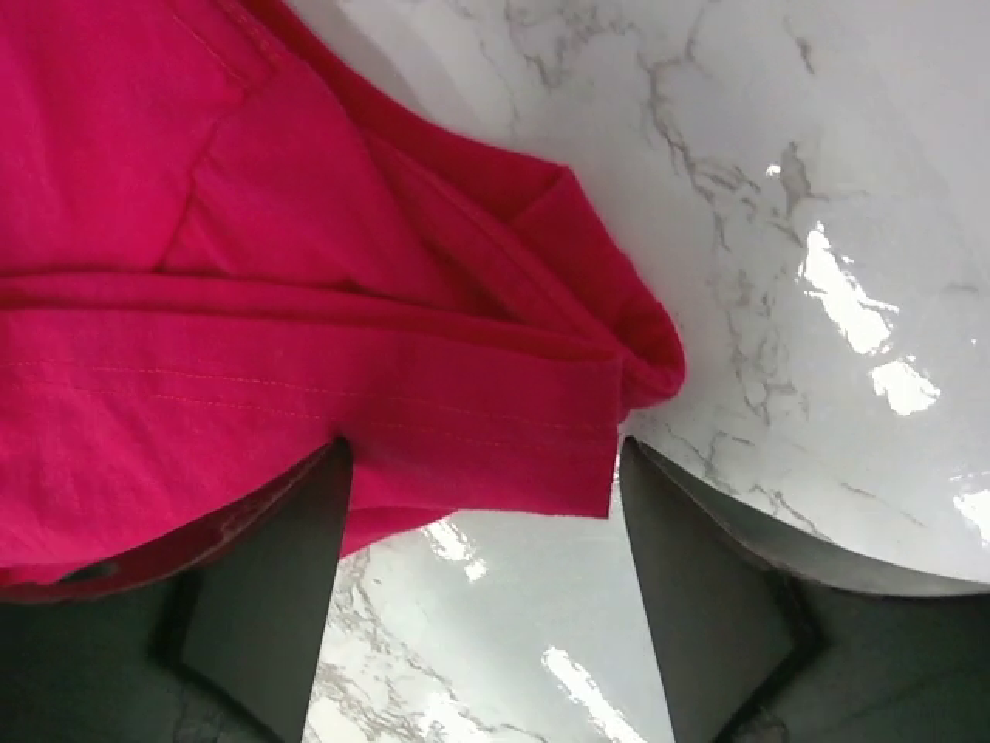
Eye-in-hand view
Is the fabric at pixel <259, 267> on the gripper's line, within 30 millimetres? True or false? False
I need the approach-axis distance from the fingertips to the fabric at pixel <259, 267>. 3.2 centimetres
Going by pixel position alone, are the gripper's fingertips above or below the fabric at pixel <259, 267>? Below
